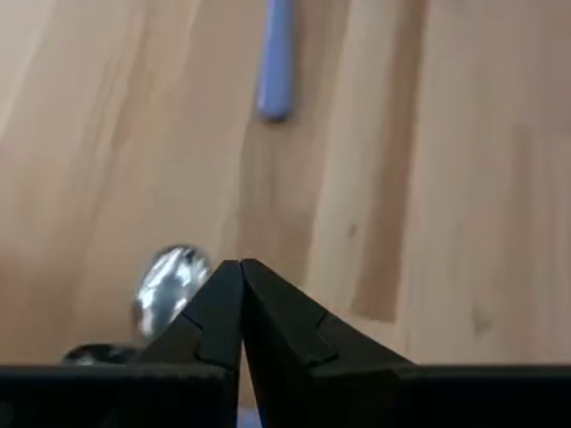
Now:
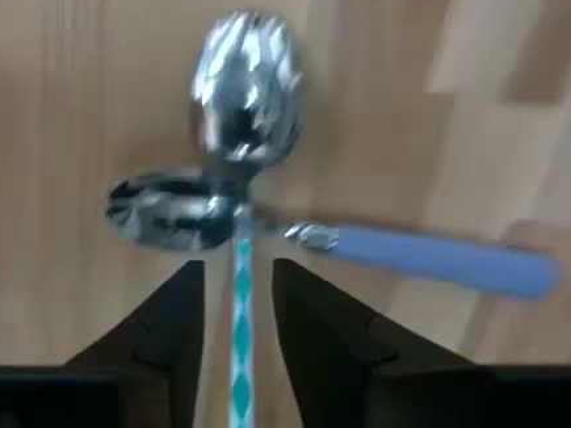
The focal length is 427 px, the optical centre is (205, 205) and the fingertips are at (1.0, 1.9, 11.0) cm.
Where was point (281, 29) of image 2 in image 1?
[202, 262]
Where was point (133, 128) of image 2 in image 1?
[91, 316]
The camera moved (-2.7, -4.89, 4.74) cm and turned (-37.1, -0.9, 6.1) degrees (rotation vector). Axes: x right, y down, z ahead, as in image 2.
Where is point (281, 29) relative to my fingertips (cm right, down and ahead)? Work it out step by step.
In image 1: (202, 262)
Lens distortion: small
Corrected for the turn = (202, 262) rotated by (37.1, 0.9, -6.1) degrees = (199, -36)
Shift in x = 199 - 281 = -82 px
Pixels from centre = 199 - 205 = -6 px
Depth = (focal length · move right - pixels from centre · move ahead) / shift = (427 · (-2.7) - (-6) · 4.74) / (-82) = (-1152.9 - (-28.44)) / (-82) = -1124.46 / (-82) = 13.7 cm
Right of the camera = (x - centre x) · depth / focal length = (281 - 205) · 13.7 / 427 = 2.4 cm
Down from the camera = (y - centre y) · depth / focal length = (29 - 205) · 13.7 / 427 = -5.6 cm
Offset = (right, down, depth) - fingertips = (2.4, -5.6, 13.7) - (1.0, 1.9, 11.0) = (1.4, -7.5, 2.7) cm
If I closed now, would that point be between the fingertips? no
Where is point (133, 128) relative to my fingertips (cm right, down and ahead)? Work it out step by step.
In image 1: (91, 316)
Lens distortion: small
Corrected for the turn = (91, 316) rotated by (37.1, 0.9, -6.1) degrees = (91, 41)
Shift in y = 41 - 128 = -87 px
Pixels from centre = 41 - 205 = -164 px
Depth = (focal length · move down - pixels from centre · move ahead) / shift = (427 · (-4.89) - (-164) · 4.74) / (-87) = (-2088.03 - (-777.36)) / (-87) = -1310.67 / (-87) = 15.1 cm
Right of the camera = (x - centre x) · depth / focal length = (133 - 205) · 15.1 / 427 = -2.5 cm
Down from the camera = (y - centre y) · depth / focal length = (128 - 205) · 15.1 / 427 = -2.7 cm
Offset = (right, down, depth) - fingertips = (-2.5, -2.7, 15.1) - (1.0, 1.9, 11.0) = (-3.5, -4.6, 4.1) cm
If I closed now, would that point be between the fingertips? no
